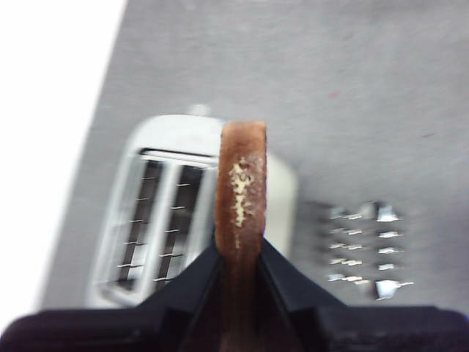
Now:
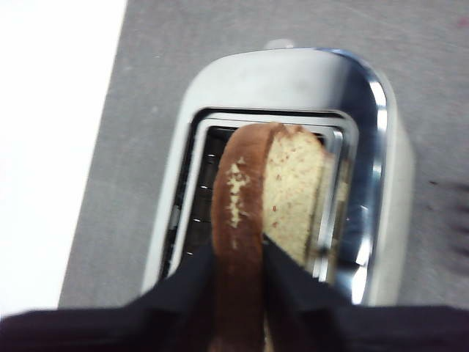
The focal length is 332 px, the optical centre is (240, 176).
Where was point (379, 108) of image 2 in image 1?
hidden
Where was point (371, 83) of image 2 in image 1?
hidden
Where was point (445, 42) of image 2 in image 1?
[322, 108]
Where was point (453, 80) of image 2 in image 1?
[325, 134]
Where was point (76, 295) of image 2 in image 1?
[49, 293]
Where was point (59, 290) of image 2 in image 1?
[35, 288]
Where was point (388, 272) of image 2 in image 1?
hidden
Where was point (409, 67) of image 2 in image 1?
[299, 123]
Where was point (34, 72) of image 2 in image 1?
[29, 108]
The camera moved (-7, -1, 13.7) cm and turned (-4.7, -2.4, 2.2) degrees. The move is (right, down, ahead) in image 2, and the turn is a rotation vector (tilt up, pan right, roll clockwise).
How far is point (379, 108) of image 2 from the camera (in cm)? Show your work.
Same point in image 1: hidden, so can't triangulate
Depth by eye ≈ 18.3 cm
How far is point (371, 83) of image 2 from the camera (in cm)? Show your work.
Same point in image 1: hidden, so can't triangulate
Depth by eye ≈ 18.6 cm
